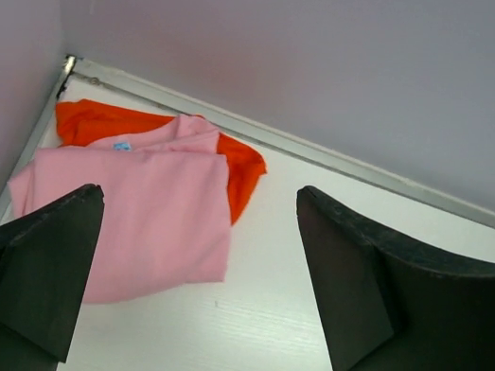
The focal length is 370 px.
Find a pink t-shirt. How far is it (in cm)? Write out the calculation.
Location: (164, 238)
Endpoints: (108, 138), (146, 293)
Size in pixels = √((146 - 108)² + (293 - 138)²) = 160 px
Physical size ≈ 19.6 cm
Distance from the camera = focal length · physical size / size in pixels = 370 · 19.6 / 160 = 45.3 cm
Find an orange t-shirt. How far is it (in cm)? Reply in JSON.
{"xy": [85, 120], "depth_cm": 47.7}
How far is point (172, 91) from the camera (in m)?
0.579
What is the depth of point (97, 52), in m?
0.536
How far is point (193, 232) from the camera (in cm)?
44.7
